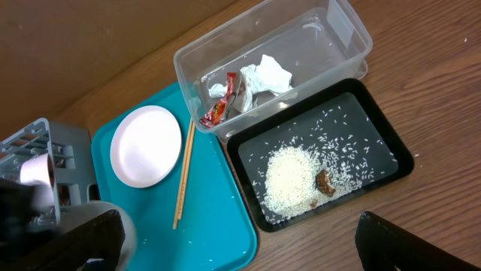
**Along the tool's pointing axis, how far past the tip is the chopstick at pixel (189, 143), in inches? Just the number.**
15.8

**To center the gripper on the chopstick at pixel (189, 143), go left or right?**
left

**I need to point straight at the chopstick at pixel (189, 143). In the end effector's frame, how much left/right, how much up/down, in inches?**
left 4.3; down 6.6

